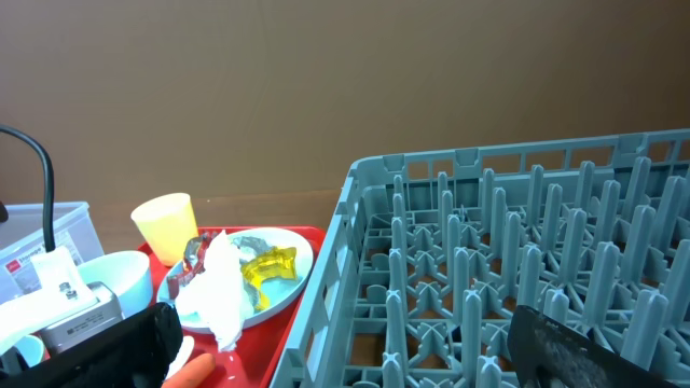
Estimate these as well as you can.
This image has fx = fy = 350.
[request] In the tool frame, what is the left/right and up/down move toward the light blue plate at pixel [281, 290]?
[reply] Go 6.7 cm left and 18.6 cm down.
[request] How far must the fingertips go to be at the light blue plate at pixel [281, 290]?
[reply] That's about 30.5 cm.
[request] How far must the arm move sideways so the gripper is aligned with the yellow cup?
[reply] About 22.7 cm left, I think.
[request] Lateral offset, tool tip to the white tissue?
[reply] 12.6 cm left, roughly.
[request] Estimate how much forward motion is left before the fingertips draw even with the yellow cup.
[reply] 31.5 cm forward.
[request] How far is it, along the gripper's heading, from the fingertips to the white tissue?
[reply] 19.5 cm or so.
